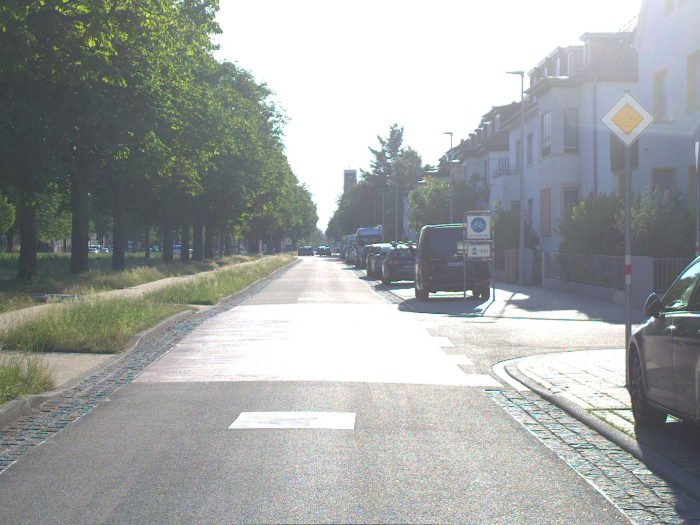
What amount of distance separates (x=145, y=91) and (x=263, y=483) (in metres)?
34.4

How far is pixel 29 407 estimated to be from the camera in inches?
512

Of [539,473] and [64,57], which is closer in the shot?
[539,473]

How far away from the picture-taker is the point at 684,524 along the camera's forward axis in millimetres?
8094

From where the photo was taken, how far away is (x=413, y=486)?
30.1 ft

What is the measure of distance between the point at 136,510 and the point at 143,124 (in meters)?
34.1

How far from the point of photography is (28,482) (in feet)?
30.3

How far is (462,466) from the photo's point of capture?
9.97 metres

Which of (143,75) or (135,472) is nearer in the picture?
(135,472)

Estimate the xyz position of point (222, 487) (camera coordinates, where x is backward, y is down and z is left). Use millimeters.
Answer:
(-8847, 1318, 749)

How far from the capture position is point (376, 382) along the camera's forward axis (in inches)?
636

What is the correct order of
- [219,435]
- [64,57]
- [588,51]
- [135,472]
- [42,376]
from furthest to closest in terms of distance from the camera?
[588,51], [64,57], [42,376], [219,435], [135,472]

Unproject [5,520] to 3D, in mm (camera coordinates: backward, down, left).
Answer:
(-7859, 1345, 1806)

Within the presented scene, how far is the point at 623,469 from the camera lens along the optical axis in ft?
32.9

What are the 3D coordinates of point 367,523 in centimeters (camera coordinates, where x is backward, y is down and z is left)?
(-774, 134, -9)

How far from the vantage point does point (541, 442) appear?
11449 millimetres

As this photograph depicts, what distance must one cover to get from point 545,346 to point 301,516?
15.7m

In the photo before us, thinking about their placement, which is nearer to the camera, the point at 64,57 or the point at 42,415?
the point at 42,415

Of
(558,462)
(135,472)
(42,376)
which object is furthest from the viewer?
(42,376)

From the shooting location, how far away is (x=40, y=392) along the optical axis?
13975 millimetres

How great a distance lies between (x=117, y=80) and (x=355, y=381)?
27.6 metres

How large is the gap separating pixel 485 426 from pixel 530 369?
6.45 m

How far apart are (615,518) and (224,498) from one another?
2.21 meters
